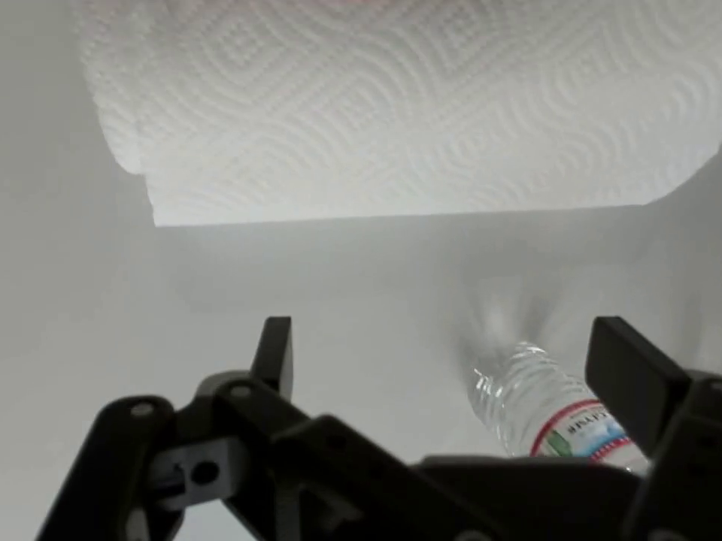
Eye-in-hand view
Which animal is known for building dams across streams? The beaver
Could you estimate how far the spot at [156, 503] is from the camera, in cm? Digits only. 10
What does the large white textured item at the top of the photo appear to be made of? It appears to be made of embossed paper.
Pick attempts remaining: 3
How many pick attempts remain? There are 3 pick attempts remaining.
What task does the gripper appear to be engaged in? Reaching for a bottle
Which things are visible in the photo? Paper towels, a clear bottle, a black gripper
How far is the spot at [583, 256] located from the roll at pixel [411, 113], in cm? Digits only. 21
